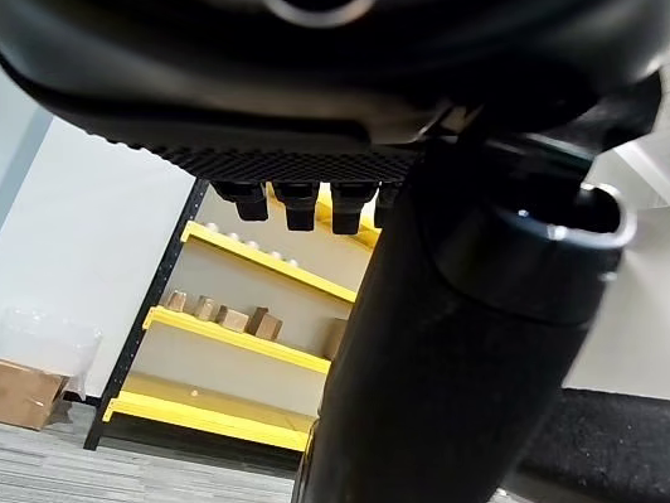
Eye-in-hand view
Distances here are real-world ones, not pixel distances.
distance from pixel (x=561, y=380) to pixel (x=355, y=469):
42 mm.
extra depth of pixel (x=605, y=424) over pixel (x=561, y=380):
32 mm.
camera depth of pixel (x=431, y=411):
68 mm.
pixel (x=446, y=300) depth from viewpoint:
63 mm.
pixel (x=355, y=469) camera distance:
75 mm.
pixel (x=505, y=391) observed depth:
65 mm.
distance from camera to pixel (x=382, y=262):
74 mm.
